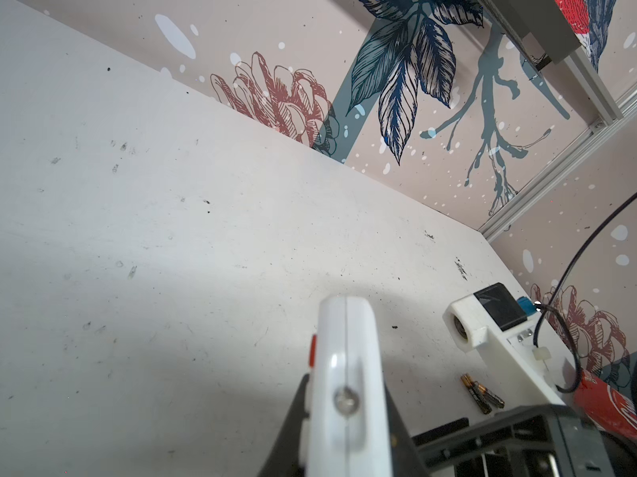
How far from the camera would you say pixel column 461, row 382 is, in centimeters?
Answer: 32.0 centimeters.
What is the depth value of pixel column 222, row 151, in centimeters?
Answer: 38.6 centimeters.
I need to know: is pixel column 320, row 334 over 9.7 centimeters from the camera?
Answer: No.
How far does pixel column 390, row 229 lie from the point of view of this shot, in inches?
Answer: 19.6 inches.
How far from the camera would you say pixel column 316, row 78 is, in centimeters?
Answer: 51.5 centimeters.
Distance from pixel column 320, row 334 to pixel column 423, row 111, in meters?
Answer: 0.637 meters.
